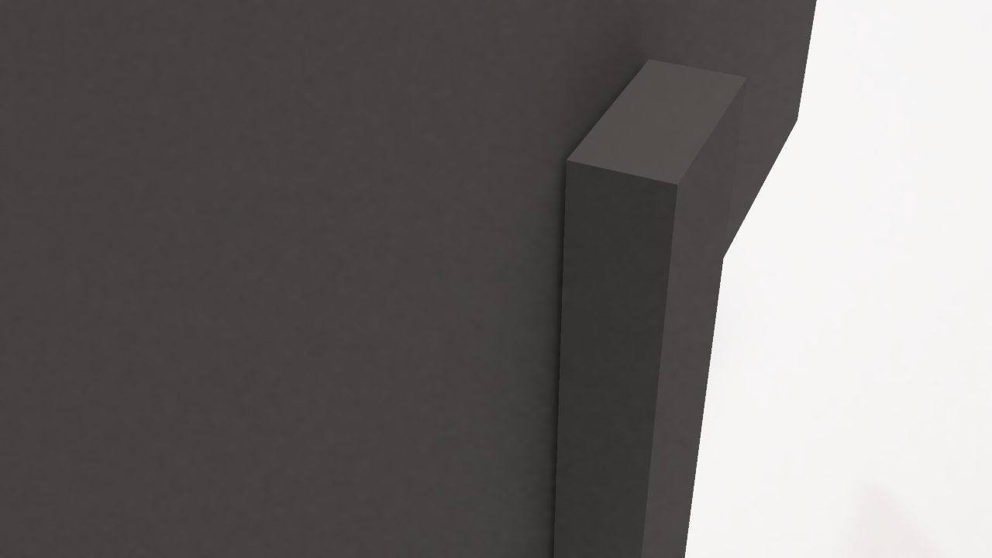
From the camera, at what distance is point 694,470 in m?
0.360

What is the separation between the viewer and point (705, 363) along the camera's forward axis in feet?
1.090

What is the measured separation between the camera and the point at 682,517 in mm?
362

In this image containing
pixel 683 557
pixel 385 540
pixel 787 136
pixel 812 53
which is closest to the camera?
pixel 385 540

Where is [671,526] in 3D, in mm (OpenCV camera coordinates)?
(52, 73, 347)

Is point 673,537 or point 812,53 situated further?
point 812,53

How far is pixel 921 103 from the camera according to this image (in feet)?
2.872

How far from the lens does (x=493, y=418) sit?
0.841 ft

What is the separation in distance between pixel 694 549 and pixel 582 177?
317 millimetres

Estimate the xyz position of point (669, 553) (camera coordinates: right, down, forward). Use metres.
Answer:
(0.053, 0.083, 0.357)

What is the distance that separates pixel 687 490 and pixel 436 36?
0.698 feet

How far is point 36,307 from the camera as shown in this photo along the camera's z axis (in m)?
0.118

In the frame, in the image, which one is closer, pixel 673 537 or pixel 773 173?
pixel 673 537

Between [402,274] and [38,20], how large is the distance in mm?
94

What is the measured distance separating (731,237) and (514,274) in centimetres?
24.6

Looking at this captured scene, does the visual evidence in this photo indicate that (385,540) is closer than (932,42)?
Yes

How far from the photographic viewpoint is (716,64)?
14.70 inches

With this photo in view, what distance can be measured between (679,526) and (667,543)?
0.045 feet

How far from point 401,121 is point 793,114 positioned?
0.402 m

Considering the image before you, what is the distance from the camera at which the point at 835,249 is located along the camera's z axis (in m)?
0.720

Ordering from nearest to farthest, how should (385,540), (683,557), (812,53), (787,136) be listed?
(385,540) < (683,557) < (787,136) < (812,53)

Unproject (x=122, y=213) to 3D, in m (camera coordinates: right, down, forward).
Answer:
(-0.040, -0.007, 0.126)

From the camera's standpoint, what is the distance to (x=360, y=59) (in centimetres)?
16.5
